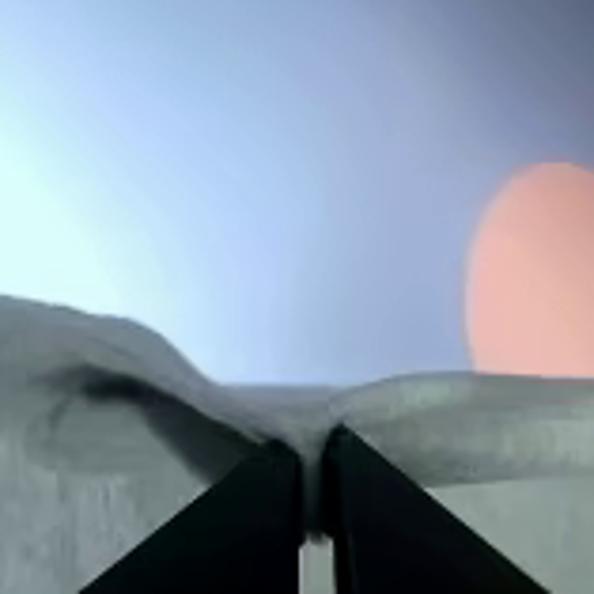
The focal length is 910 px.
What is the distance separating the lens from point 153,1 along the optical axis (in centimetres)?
38.2

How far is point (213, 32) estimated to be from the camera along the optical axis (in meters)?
0.395

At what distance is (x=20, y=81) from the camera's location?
0.356 meters

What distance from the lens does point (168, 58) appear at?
385mm

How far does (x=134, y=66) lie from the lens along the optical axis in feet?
1.239

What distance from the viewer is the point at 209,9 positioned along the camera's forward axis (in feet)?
1.293
